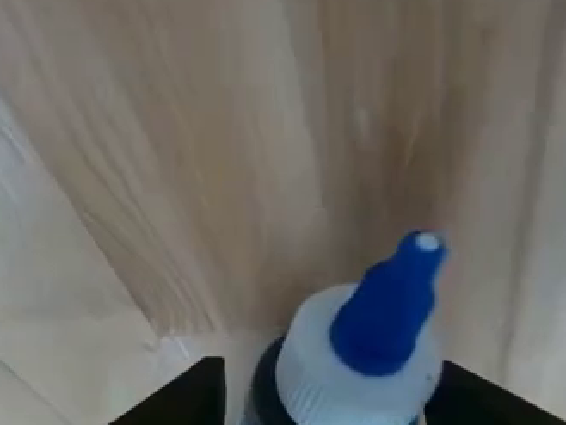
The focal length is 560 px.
How far is the fingertip position from the small bottle at (x=326, y=405)?
A) 0.042m B) 0.022m
Answer: B
